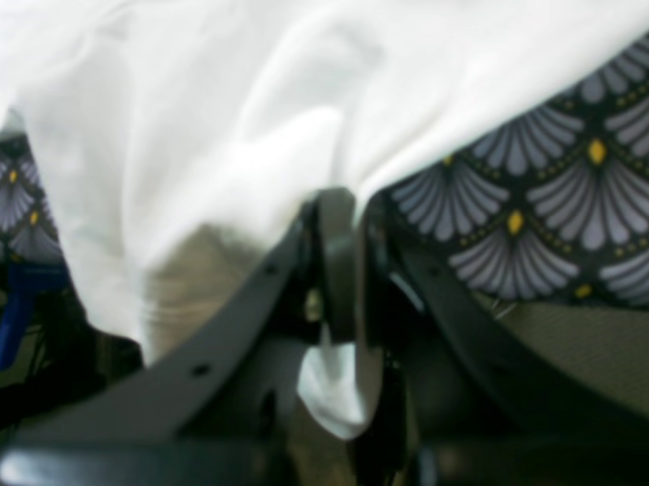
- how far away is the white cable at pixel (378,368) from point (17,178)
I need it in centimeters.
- I can't tell, because I don't see any white cable.
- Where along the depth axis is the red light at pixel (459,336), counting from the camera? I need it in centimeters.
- I don't see the red light anywhere in the frame.
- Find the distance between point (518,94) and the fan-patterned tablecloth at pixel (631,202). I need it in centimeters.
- Looks like 4.0 cm.
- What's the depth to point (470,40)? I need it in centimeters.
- Maybe 10.2 cm.
